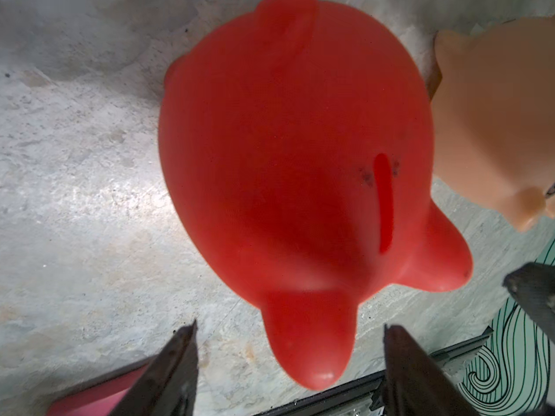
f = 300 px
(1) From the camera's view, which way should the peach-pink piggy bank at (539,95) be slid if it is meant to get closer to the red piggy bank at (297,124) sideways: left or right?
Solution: Left.
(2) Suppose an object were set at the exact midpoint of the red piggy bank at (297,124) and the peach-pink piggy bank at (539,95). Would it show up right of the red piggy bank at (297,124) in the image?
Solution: Yes.
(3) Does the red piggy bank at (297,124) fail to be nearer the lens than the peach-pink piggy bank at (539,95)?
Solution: No.
